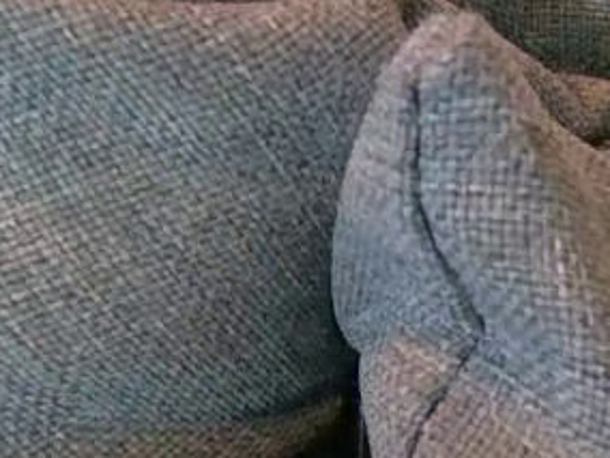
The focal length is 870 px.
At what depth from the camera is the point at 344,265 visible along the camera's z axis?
72mm

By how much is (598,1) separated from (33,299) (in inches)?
2.80

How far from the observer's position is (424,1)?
0.077 metres

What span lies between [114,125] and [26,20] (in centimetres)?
1.1

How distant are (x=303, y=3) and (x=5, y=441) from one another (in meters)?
0.046

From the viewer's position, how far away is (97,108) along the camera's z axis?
7.3 cm

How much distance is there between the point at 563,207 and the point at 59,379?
44 millimetres

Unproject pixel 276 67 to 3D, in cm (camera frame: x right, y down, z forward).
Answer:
(-0.2, -1.4, 7.4)

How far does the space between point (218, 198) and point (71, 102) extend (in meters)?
0.014

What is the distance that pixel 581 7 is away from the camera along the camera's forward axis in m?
0.101

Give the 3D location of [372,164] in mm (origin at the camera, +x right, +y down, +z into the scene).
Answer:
(5, -5, 65)

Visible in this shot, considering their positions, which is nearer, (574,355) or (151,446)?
(574,355)

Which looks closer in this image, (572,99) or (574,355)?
(574,355)

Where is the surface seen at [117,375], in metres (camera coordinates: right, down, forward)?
(-0.016, 0.012, 0.076)

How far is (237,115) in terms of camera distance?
2.89 inches

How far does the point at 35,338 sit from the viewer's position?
0.074 meters

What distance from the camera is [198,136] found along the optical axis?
7.3 cm

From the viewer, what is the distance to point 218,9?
0.256 feet

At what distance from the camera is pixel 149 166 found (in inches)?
2.89

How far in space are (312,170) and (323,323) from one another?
0.016 metres
